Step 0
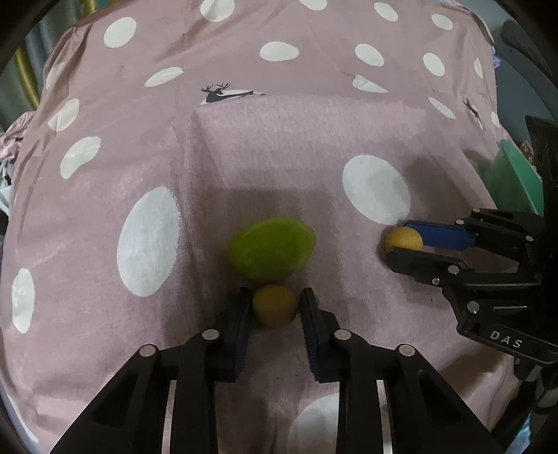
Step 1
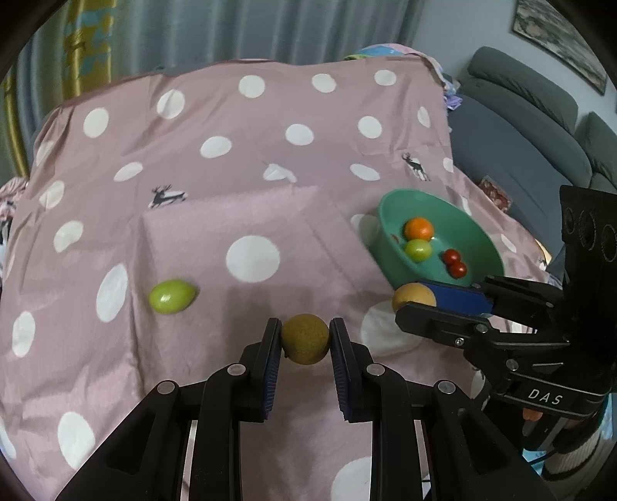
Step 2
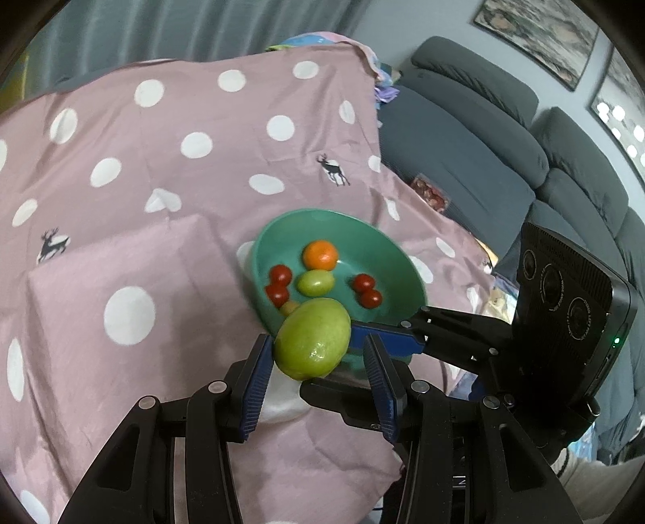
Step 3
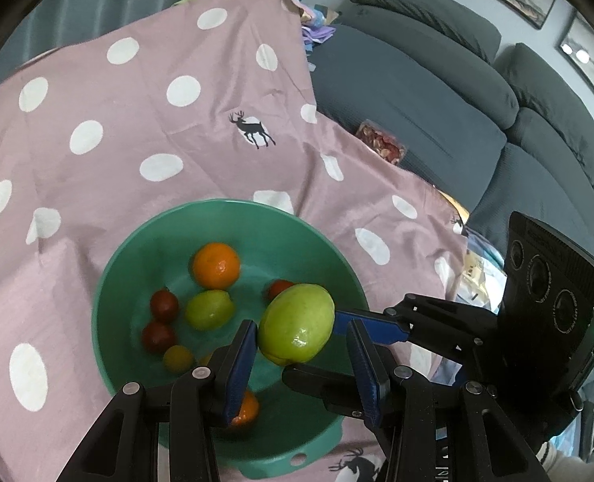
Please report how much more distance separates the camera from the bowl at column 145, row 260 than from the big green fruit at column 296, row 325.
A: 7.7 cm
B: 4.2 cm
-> A
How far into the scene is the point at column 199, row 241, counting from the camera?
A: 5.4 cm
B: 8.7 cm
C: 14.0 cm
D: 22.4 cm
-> D
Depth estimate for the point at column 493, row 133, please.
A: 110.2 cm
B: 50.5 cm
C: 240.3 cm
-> B
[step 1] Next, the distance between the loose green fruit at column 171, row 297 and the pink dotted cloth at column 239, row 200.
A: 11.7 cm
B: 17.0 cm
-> B
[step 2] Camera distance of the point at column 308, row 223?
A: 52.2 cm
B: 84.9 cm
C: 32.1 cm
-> C
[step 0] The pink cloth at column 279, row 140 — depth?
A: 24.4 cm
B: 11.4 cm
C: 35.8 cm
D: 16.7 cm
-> D
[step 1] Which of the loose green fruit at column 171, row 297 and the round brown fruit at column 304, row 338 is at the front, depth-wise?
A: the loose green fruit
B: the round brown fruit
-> B
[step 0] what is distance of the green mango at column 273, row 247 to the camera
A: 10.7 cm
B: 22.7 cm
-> A
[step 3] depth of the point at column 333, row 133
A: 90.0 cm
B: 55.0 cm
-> B
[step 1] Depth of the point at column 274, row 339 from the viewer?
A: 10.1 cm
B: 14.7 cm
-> A
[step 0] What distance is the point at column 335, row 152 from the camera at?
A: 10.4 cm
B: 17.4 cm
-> B
